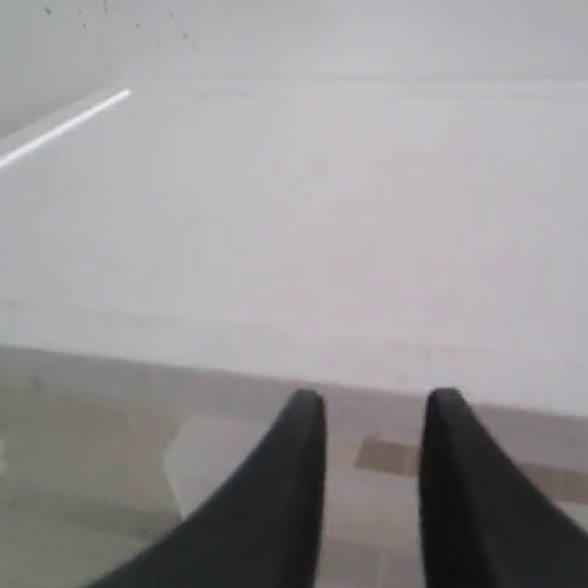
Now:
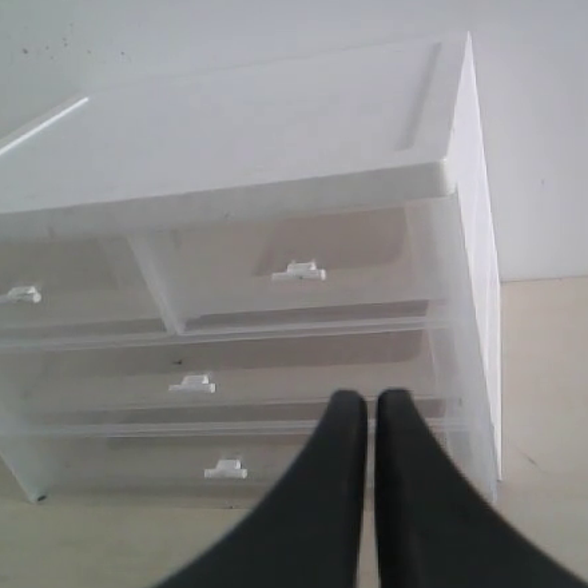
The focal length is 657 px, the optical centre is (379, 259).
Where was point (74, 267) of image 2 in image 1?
[69, 428]
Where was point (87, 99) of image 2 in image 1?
[127, 94]
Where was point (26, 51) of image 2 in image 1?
[50, 12]
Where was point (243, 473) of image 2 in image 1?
out of view
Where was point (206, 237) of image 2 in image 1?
hidden
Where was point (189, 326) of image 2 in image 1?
hidden
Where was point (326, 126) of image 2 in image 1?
[545, 247]
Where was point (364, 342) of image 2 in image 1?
out of view
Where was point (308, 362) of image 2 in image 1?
out of view
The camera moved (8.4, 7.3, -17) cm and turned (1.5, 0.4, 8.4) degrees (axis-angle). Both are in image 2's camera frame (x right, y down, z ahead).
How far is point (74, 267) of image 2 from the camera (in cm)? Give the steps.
Match in image 1: (69, 428)
Lens distortion: small
Corrected for the turn = (69, 428) rotated by (-1.5, -0.4, -8.4) degrees = (91, 491)
Shift in y = 491 - 267 = 224 px
Pixels from centre = 491 - 259 = 232 px
Depth = (focal length · move down - pixels from centre · move ahead) / shift = (657 · 7.3 - 232 · (-17)) / 224 = (4796.1 - (-3944)) / 224 = 8740.1 / 224 = 39.0 cm
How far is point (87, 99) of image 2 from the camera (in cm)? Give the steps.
Match in image 1: (127, 94)
Lens distortion: small
Corrected for the turn = (127, 94) rotated by (-1.5, -0.4, -8.4) degrees = (103, 150)
Shift in y = 150 - 99 = 51 px
Pixels from centre = 150 - 259 = -109 px
Depth = (focal length · move down - pixels from centre · move ahead) / shift = (657 · 7.3 - (-109) · (-17)) / 51 = (4796.1 - 1853) / 51 = 2943.1 / 51 = 57.7 cm
